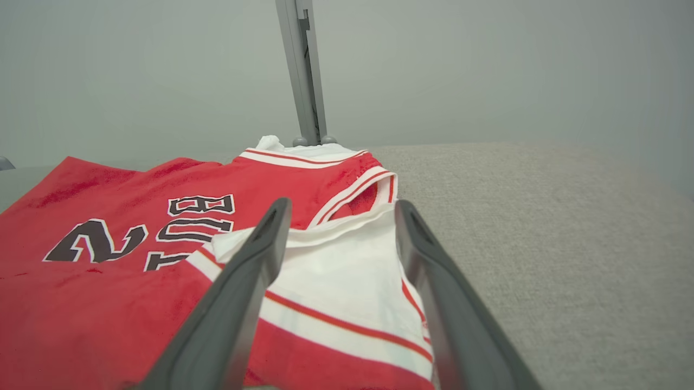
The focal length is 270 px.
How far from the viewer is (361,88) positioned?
0.570 metres

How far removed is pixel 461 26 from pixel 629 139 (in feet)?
1.511

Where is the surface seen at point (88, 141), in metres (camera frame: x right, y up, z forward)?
(-0.705, 0.139, 0.695)

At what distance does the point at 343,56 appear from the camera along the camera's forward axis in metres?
0.537

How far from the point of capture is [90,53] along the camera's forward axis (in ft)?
1.830

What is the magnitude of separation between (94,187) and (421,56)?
552 mm

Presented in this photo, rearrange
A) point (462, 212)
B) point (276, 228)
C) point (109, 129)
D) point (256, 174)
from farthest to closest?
1. point (109, 129)
2. point (256, 174)
3. point (462, 212)
4. point (276, 228)

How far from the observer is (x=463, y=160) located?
0.979 ft

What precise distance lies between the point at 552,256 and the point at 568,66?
51.3cm

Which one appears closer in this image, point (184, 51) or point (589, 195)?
point (589, 195)

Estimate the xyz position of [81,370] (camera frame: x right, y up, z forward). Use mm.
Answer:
(-134, -90, 124)

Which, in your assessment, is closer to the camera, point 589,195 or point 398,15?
point 589,195

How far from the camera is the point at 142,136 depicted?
0.670 m

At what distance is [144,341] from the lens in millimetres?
133

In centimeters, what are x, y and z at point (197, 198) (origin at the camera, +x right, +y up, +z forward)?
(-13.7, -0.6, 24.3)

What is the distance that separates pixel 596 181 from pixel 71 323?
0.423 meters

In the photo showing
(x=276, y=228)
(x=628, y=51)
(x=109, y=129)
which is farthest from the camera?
(x=109, y=129)

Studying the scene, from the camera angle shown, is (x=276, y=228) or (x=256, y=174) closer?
(x=276, y=228)

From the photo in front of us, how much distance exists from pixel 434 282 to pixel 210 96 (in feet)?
2.189

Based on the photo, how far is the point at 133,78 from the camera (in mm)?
585

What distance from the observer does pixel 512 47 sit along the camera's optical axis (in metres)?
0.493

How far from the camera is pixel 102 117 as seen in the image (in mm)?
647

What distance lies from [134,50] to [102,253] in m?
0.560
